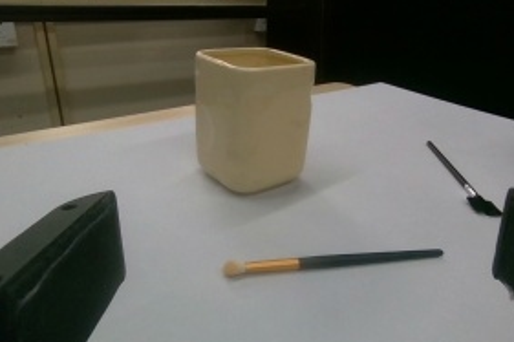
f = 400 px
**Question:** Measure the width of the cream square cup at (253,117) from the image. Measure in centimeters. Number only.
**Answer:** 10

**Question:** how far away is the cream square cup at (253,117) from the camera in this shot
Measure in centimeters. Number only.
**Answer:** 30

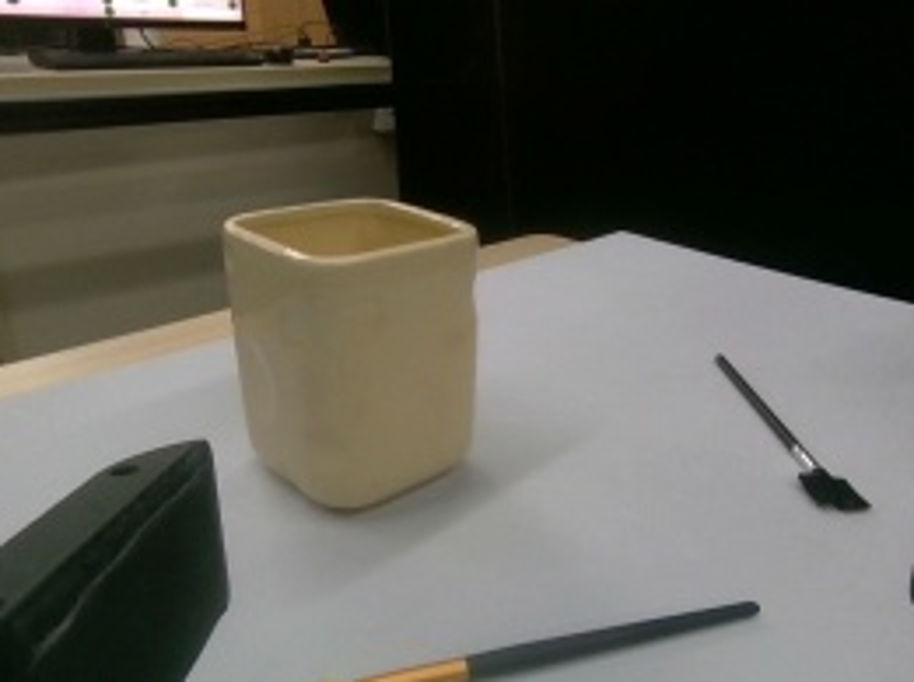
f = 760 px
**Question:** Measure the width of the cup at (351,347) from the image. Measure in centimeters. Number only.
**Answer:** 10

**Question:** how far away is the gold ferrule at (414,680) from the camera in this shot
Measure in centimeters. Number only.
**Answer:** 23

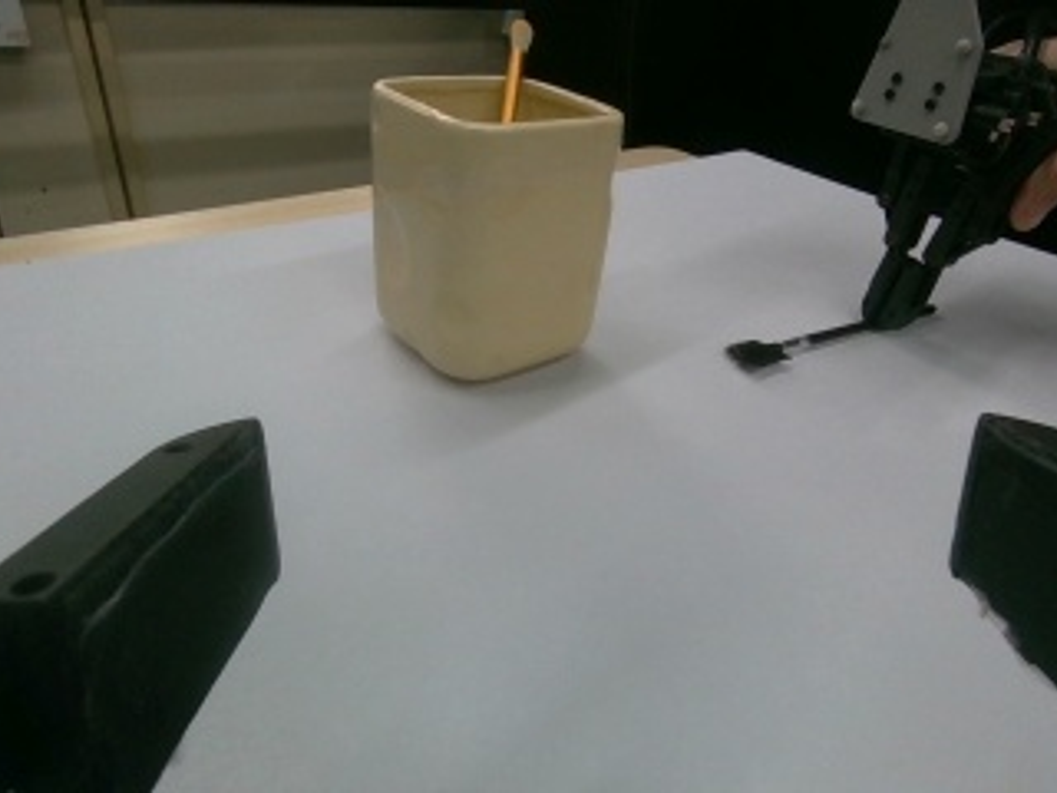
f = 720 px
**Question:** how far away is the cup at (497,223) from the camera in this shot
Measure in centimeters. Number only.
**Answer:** 26

